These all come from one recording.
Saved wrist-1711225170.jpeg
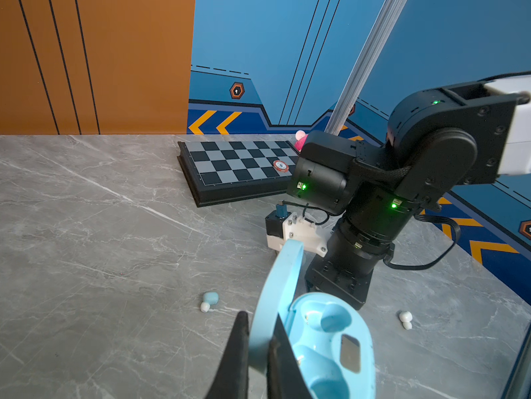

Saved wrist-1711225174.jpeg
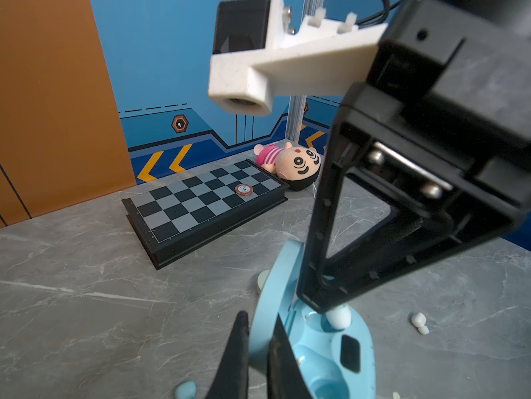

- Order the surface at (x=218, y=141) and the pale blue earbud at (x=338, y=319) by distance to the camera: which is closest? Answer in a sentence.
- Comparing how far the surface at (x=218, y=141) and the pale blue earbud at (x=338, y=319) are from the camera, the nearer is the pale blue earbud at (x=338, y=319).
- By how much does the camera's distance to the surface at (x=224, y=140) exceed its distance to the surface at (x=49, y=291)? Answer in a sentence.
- From the viewpoint, the surface at (x=224, y=140) is farther than the surface at (x=49, y=291) by approximately 38.8 cm.
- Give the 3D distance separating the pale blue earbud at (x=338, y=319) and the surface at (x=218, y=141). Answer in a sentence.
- The estimated distance from the surface at (x=218, y=141) to the pale blue earbud at (x=338, y=319) is 64.7 cm.
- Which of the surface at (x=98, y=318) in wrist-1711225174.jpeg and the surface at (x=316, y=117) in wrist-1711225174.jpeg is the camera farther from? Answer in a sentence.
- Between the surface at (x=98, y=318) in wrist-1711225174.jpeg and the surface at (x=316, y=117) in wrist-1711225174.jpeg, the one lying at greater depth is the surface at (x=316, y=117) in wrist-1711225174.jpeg.
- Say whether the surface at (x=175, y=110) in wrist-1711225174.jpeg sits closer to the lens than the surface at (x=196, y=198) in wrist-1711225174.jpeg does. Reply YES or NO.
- NO
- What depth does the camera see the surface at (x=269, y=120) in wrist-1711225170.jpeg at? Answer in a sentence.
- The estimated depth of the surface at (x=269, y=120) in wrist-1711225170.jpeg from the camera is 75.0 cm.
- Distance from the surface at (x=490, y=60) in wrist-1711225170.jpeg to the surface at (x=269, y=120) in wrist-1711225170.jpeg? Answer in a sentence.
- As the crow flies, the surface at (x=269, y=120) in wrist-1711225170.jpeg to the surface at (x=490, y=60) in wrist-1711225170.jpeg is 57.7 cm.
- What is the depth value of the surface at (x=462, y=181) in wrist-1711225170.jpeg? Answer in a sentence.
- The camera depth at the surface at (x=462, y=181) in wrist-1711225170.jpeg is 17.7 cm.
